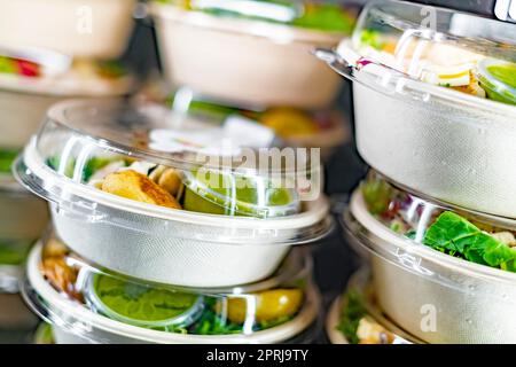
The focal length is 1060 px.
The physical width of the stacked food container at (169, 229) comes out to 7.3 inches.
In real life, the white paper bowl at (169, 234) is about 7.2 inches long.
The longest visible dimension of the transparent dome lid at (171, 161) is 7.0 inches.
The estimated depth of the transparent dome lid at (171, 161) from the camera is 25.1 inches.
